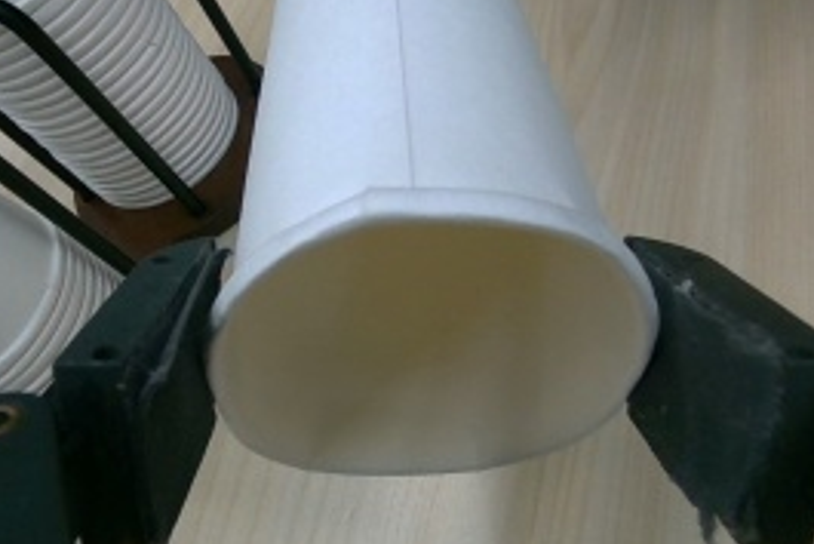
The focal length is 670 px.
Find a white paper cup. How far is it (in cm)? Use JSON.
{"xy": [434, 305], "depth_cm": 7.7}
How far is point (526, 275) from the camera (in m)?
0.074
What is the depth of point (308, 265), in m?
0.071
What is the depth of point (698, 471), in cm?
7.6
